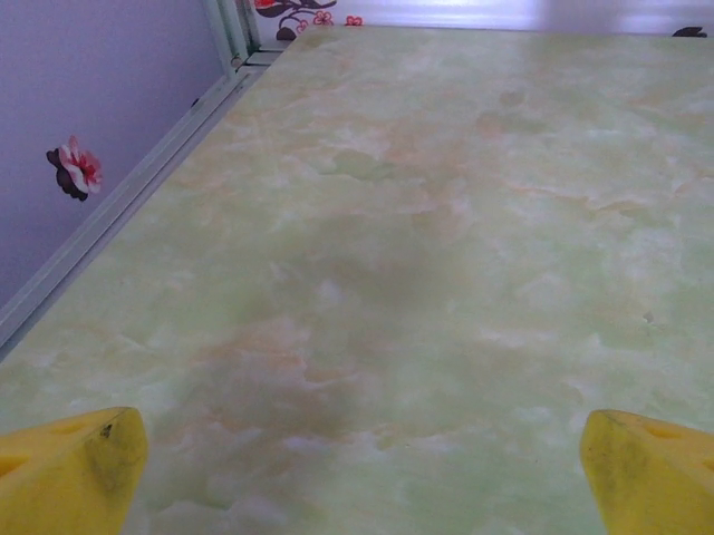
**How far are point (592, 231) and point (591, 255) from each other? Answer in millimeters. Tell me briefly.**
About 18 mm.

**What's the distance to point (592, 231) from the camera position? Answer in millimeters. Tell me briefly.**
It's roughly 220 mm from the lens.

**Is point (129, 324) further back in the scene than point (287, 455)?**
Yep

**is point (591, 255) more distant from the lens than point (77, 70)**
Nope

